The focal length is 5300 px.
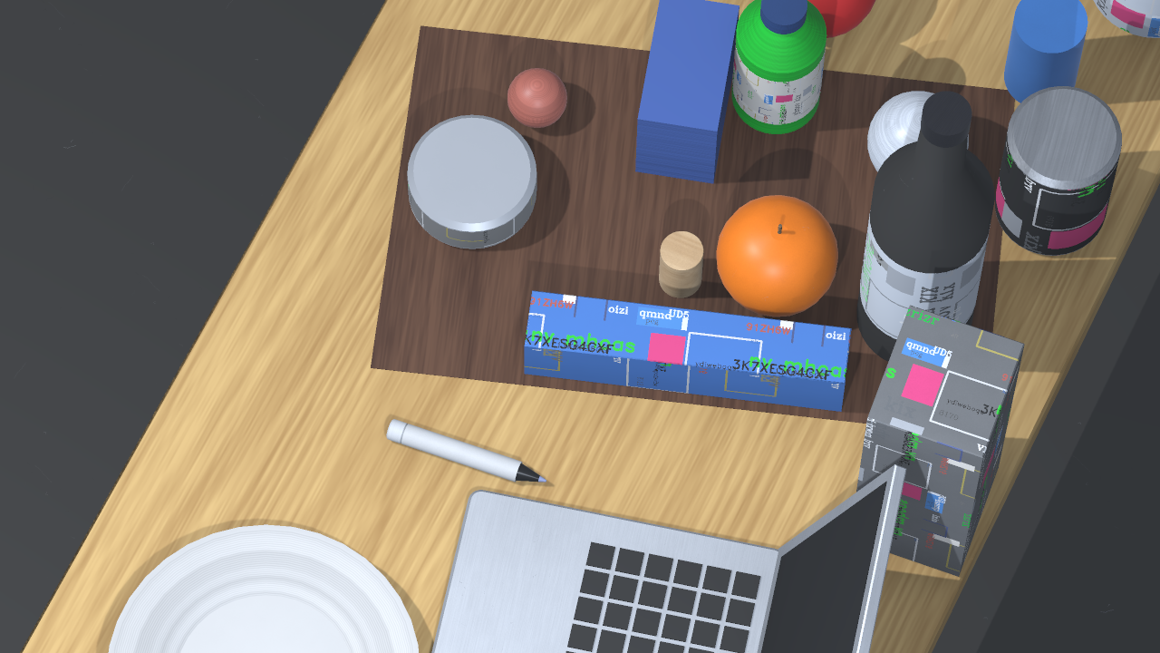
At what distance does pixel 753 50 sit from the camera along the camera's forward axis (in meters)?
3.449

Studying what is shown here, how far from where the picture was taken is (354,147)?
11.575 ft

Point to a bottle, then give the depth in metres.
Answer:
[925,227], 3.284 metres

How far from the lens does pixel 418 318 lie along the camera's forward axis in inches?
136.92

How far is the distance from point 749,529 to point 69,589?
43.8 centimetres

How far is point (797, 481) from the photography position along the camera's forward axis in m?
3.434

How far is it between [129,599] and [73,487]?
42.22 inches

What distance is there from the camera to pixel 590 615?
338.2 cm

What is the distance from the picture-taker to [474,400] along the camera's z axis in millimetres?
3455

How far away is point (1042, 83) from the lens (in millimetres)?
3509

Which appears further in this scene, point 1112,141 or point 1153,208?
point 1153,208

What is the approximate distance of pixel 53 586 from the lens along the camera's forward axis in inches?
173.41

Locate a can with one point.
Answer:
(1058, 170)

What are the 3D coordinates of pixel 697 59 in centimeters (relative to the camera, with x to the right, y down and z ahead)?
(7.7, -17.4, 346.7)

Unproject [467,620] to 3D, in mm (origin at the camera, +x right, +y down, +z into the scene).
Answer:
(-72, 187, 3380)

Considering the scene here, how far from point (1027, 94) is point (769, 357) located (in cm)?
27.1

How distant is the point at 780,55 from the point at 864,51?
0.132 metres

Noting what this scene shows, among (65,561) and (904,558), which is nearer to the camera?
(904,558)
